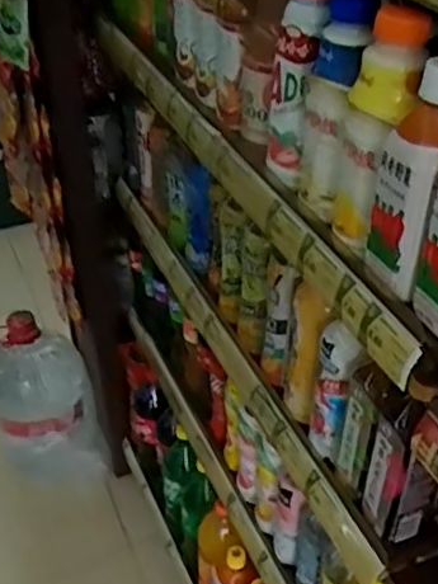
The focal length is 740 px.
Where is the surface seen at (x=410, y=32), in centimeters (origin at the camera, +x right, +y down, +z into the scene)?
(13.9, -18.7, 54.2)

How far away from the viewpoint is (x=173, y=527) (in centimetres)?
148.9

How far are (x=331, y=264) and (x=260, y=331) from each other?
268mm

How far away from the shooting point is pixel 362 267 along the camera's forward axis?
24.66 inches

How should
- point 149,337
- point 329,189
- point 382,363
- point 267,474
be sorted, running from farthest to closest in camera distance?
point 149,337 > point 267,474 > point 329,189 > point 382,363

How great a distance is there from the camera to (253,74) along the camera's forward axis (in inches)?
28.58

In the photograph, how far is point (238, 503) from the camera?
3.755 ft

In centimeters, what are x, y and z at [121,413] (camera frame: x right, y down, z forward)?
(-22.6, 28.1, 169.8)

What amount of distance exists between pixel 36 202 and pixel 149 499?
2.237 ft

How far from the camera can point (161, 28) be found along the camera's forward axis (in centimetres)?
93.0

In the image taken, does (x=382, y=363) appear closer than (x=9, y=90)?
Yes

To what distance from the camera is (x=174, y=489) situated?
136.9cm

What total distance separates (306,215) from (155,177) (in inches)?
19.94

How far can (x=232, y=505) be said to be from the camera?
1.155 metres

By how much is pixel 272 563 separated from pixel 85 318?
0.748m

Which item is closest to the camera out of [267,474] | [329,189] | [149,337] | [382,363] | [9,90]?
[382,363]

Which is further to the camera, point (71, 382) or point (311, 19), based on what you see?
point (71, 382)

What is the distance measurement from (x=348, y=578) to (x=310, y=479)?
0.162 m

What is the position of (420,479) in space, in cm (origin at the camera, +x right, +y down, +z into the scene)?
(18.6, 17.2, 65.8)

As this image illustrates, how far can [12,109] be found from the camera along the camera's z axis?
3.933 ft

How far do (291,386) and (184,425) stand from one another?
51.3cm

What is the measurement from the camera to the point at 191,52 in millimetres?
845

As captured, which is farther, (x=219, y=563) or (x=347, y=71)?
(x=219, y=563)
